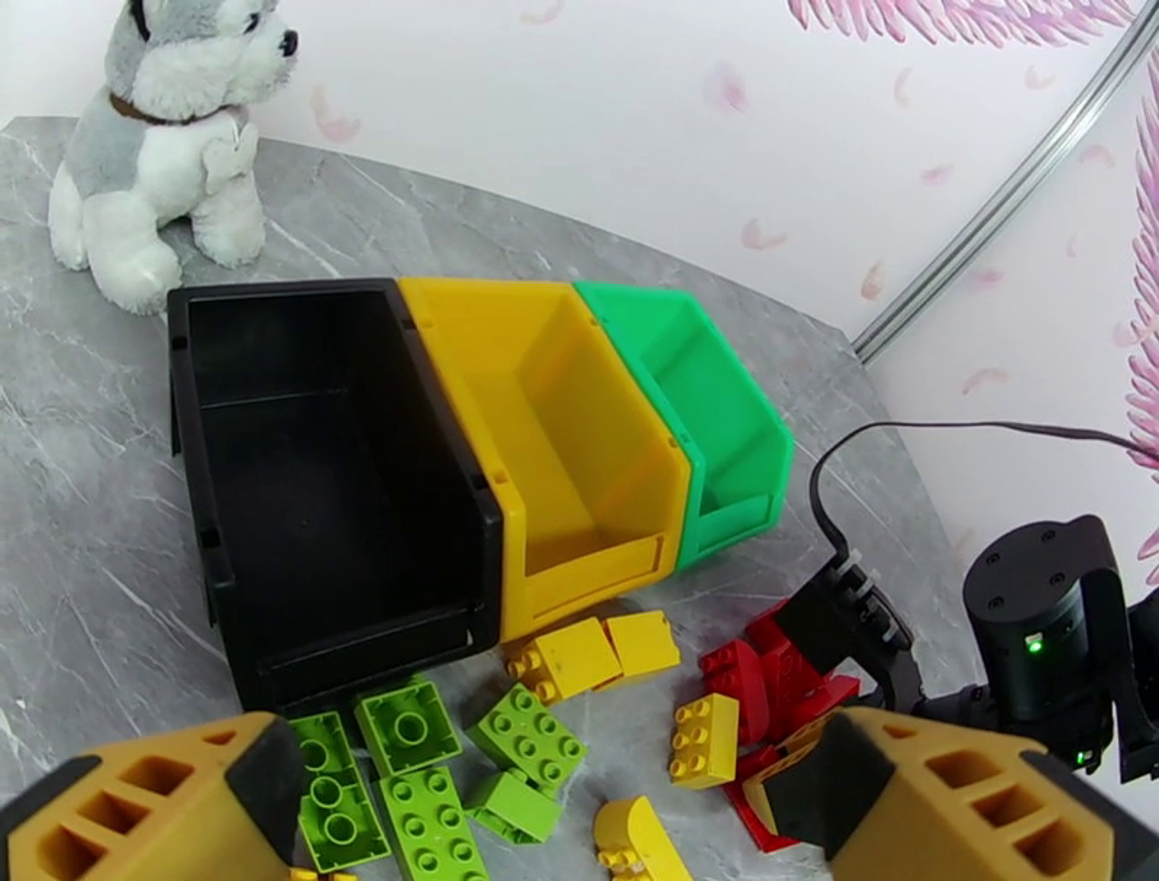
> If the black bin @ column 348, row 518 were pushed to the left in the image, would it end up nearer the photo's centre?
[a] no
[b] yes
[a] no
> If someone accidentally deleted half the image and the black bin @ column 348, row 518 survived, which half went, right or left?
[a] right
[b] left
[a] right
